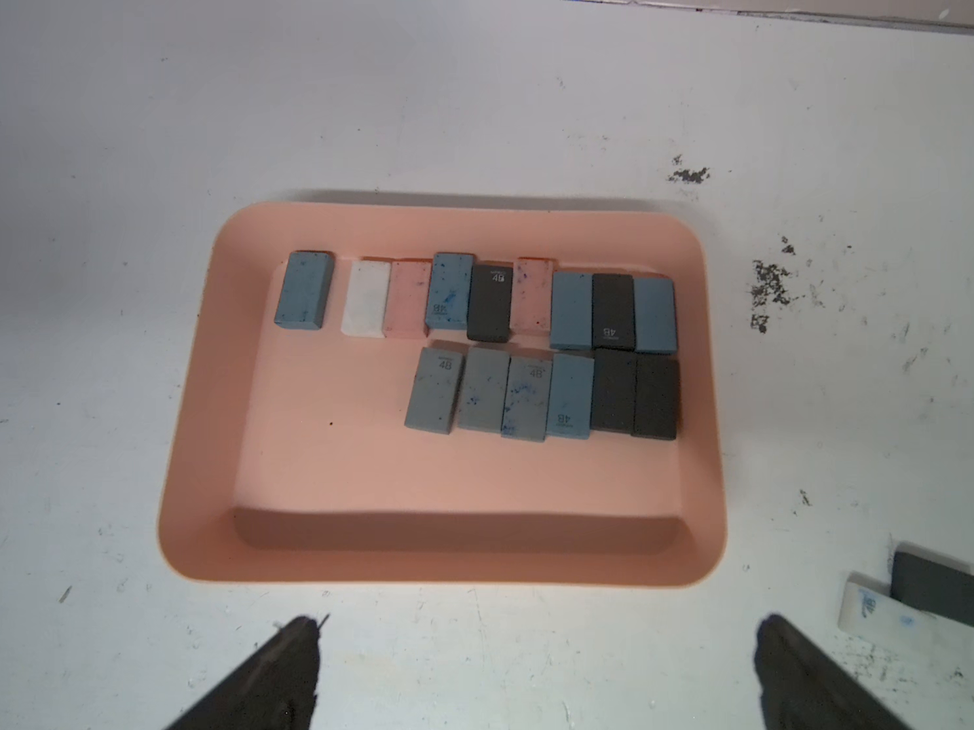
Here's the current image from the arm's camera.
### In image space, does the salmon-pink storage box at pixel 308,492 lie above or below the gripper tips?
Above

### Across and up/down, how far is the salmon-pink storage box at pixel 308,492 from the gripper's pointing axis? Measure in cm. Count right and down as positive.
(-13.1, 7.2)

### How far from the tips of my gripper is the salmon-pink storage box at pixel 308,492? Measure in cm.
20.1

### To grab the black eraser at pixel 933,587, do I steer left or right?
right

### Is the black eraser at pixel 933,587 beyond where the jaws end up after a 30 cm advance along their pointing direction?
No

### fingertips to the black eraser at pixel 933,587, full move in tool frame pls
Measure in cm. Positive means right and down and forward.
(21.3, 10.9, 10.8)

